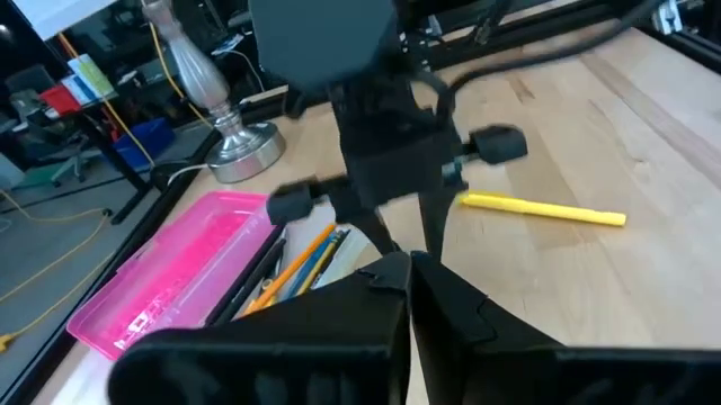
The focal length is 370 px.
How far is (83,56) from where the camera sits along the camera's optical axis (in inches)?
78.90

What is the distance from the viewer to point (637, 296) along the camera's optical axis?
0.238m

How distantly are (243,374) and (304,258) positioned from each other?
0.319 metres

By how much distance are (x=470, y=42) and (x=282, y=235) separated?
0.457 metres

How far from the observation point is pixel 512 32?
1.970ft

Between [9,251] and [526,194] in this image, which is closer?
[526,194]

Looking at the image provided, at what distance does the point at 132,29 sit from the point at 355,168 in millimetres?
4073

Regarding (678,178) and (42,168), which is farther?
(42,168)

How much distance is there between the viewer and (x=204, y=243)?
452 millimetres

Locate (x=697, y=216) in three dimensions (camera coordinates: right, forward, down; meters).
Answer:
(0.248, 0.267, 0.008)

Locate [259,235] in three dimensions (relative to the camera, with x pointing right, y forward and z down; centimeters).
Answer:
(-11.2, 39.3, 3.2)

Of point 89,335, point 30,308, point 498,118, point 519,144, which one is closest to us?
point 519,144

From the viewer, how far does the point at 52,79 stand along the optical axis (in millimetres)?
3494

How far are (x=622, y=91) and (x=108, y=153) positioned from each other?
3.296 m

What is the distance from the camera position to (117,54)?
328.9 centimetres

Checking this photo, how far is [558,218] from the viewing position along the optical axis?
1.009 ft

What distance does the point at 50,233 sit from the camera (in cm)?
297.2

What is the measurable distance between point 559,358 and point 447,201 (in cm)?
22.0

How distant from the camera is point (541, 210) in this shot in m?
0.311

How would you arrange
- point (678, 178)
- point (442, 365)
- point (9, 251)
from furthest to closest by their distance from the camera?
1. point (9, 251)
2. point (678, 178)
3. point (442, 365)

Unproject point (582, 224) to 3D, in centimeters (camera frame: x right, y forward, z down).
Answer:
(17.9, 29.6, 1.5)

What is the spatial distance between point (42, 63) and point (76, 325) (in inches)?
173.68

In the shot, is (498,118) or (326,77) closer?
(326,77)
